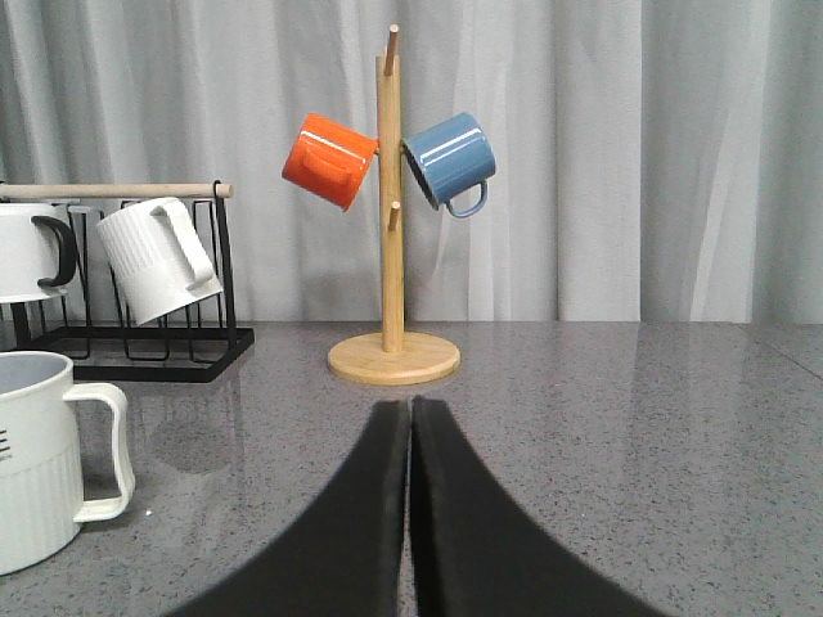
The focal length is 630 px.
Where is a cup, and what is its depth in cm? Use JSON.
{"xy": [44, 508], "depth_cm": 33.0}
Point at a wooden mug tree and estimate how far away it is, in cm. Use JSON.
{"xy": [392, 356], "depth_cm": 64.0}
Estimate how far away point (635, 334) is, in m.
0.733
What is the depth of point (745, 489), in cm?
40.8
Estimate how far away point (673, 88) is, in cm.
73.8
